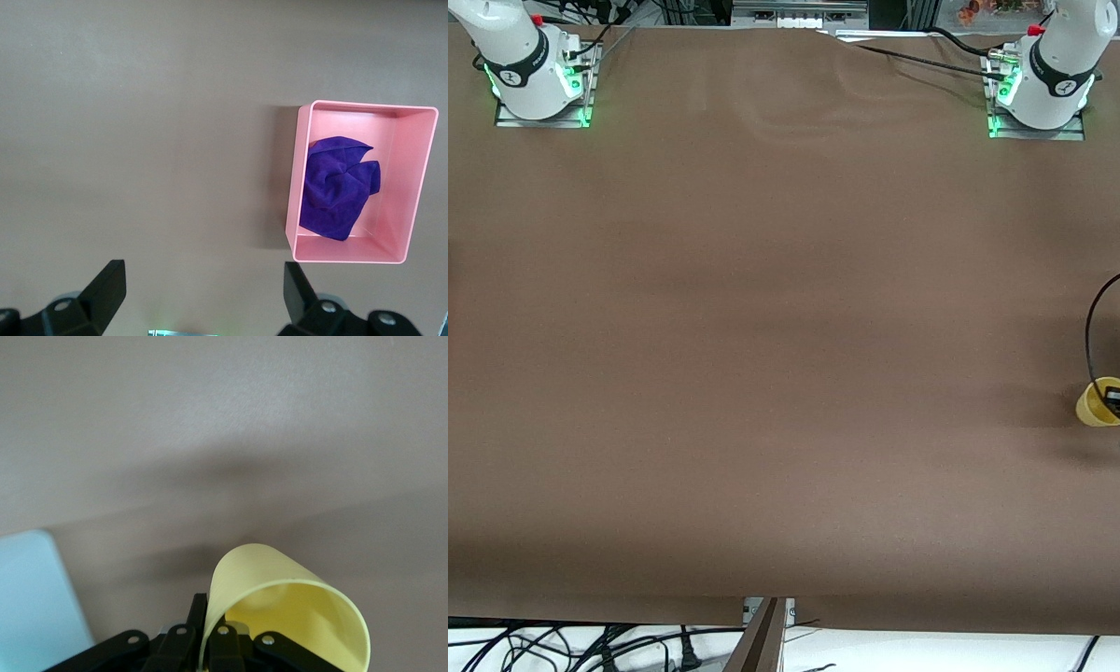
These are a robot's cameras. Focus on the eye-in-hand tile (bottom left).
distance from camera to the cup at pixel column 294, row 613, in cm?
Approximately 19 centimetres.

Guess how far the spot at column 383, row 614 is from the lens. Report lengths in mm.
Somewhere near 250 millimetres.

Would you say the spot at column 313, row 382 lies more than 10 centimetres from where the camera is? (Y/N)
Y

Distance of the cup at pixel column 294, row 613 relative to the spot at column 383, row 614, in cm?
11 centimetres

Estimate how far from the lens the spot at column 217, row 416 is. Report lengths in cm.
Estimated at 21 centimetres.

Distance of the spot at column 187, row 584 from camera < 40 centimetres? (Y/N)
Y

